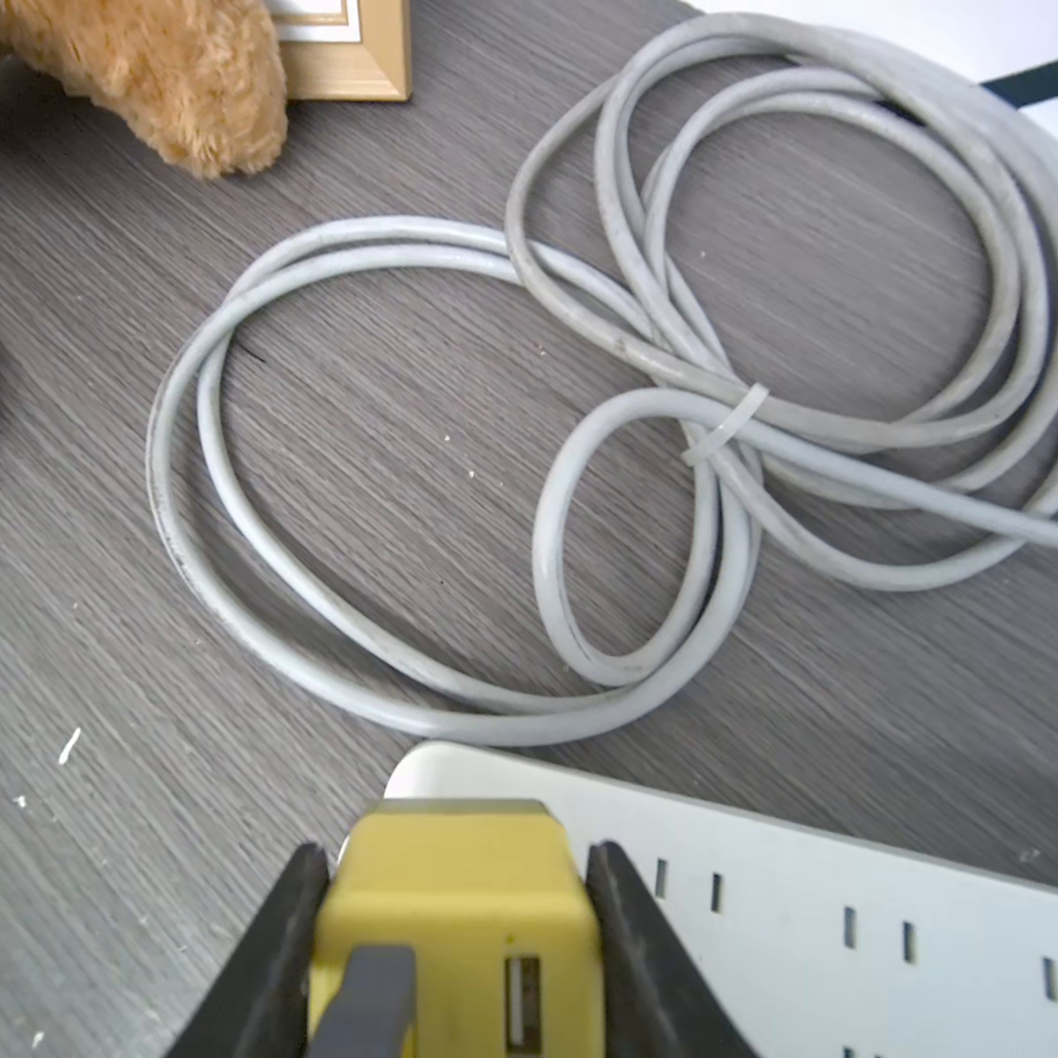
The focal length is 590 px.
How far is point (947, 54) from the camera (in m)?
0.242
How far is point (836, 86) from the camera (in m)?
0.236
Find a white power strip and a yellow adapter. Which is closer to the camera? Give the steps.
White power strip: pixel (867, 949), depth ≈ 12.8 cm
Yellow adapter: pixel (455, 883), depth ≈ 7.3 cm
Compare the depths: 7.3 < 12.8
Closer to the camera: yellow adapter
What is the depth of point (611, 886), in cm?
8.0
